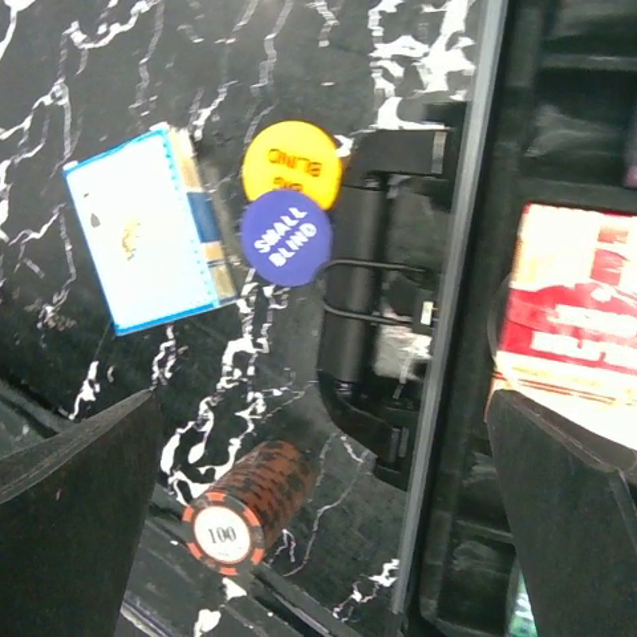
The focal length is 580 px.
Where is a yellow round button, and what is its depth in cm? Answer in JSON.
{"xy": [292, 159], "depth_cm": 27.4}
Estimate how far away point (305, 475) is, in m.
0.299
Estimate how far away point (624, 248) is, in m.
0.210
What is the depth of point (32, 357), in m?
0.355
